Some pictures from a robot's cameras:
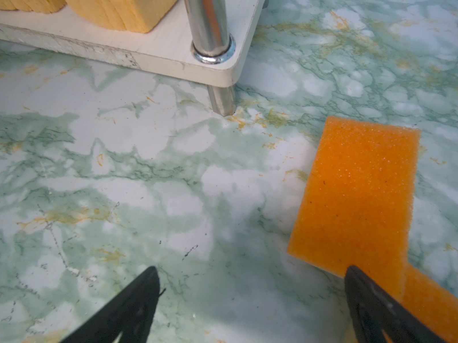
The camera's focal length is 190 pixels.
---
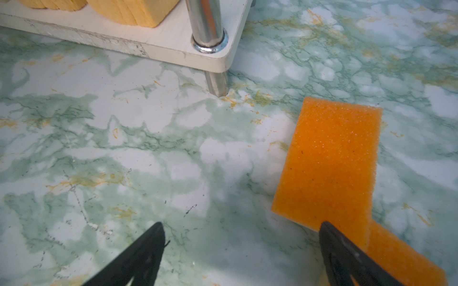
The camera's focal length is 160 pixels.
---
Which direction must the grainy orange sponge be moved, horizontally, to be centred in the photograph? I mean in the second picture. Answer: left
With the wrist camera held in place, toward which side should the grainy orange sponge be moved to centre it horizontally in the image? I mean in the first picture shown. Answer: left
